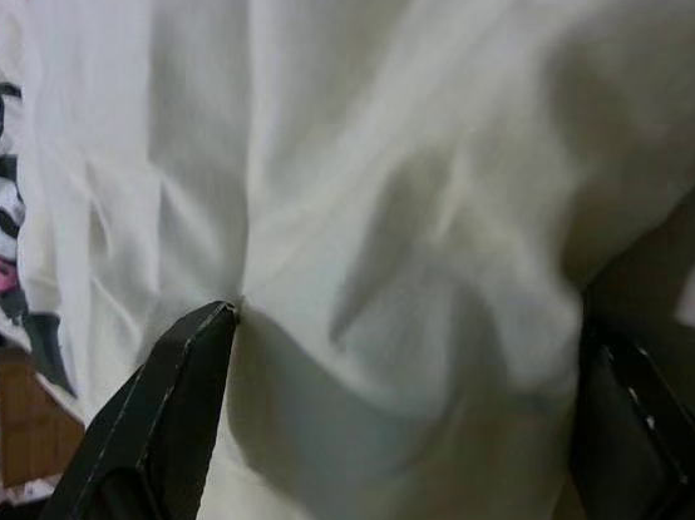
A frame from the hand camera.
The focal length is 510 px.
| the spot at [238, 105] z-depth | 4.0 inches |
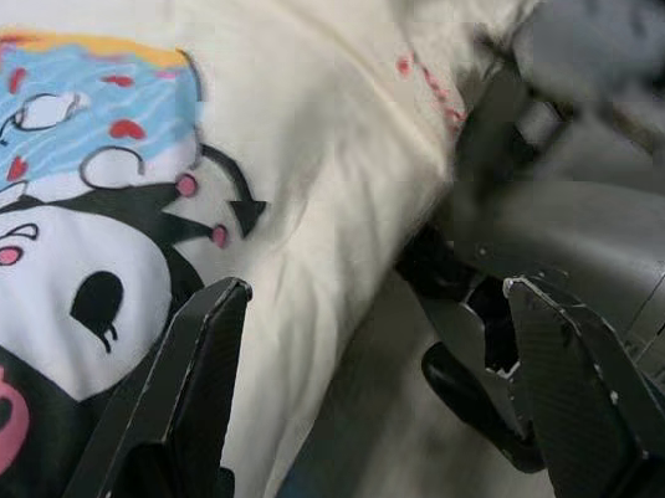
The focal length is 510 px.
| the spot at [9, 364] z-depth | 6.8 inches |
